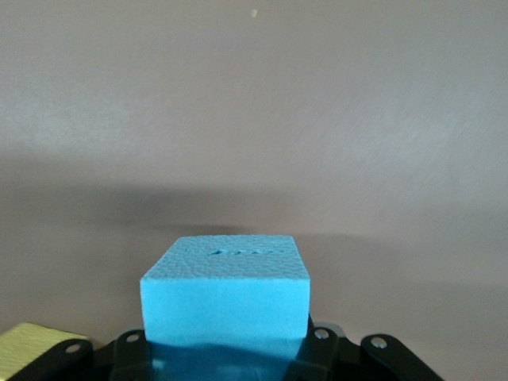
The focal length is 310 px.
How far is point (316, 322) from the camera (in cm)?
23.7
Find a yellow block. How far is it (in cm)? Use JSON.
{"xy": [24, 343], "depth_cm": 24.2}
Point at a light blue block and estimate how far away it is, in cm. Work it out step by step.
Location: (217, 290)
Opposite edges: (140, 291), (309, 288)
Size in the image = sqrt((309 - 140)^2 + (291 - 288)^2) = 169 px
Actual size: about 5.8 cm
Distance from the camera = focal length * actual size / size in the image = 310 * 5.8 / 169 = 10.6 cm
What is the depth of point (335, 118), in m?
0.226
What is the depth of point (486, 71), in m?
0.214
